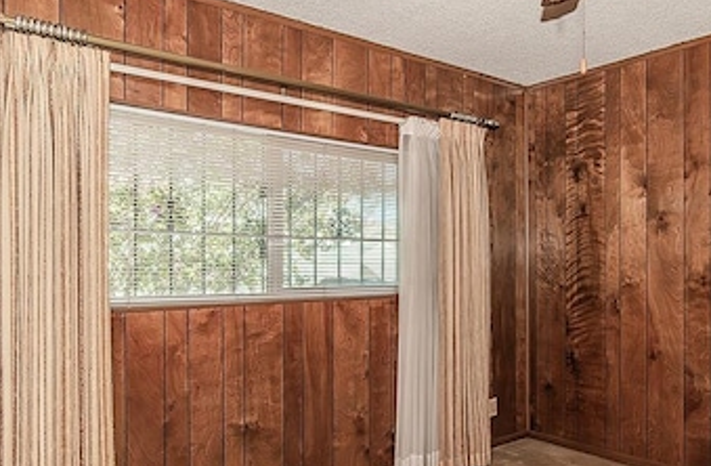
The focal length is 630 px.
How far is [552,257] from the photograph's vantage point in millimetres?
4089

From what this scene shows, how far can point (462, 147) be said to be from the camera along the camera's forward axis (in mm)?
3731

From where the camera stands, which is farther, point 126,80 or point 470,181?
point 470,181

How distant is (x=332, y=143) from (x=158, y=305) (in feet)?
3.96

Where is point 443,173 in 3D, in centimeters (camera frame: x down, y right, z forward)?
(-34, 53, 363)

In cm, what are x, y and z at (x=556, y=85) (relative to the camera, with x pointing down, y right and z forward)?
(-98, 136, 413)

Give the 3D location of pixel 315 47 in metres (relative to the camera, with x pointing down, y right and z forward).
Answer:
(-0.95, -0.18, 3.39)

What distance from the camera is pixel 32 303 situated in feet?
8.09

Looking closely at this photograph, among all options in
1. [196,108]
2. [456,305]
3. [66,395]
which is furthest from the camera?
[456,305]

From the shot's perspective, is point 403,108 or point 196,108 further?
point 403,108

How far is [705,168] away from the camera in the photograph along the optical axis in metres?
3.22

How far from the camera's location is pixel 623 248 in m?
3.62

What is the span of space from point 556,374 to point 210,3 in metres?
2.96

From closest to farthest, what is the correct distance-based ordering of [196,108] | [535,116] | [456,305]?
[196,108] < [456,305] < [535,116]

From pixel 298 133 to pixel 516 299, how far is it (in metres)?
1.93

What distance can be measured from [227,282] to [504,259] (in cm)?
195

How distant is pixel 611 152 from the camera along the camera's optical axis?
374 centimetres

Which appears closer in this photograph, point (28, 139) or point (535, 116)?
point (28, 139)

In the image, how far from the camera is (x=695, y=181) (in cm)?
327

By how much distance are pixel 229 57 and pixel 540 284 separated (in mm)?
2412

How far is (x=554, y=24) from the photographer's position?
3209mm

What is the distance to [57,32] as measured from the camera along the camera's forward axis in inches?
103

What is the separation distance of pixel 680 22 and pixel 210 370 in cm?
288
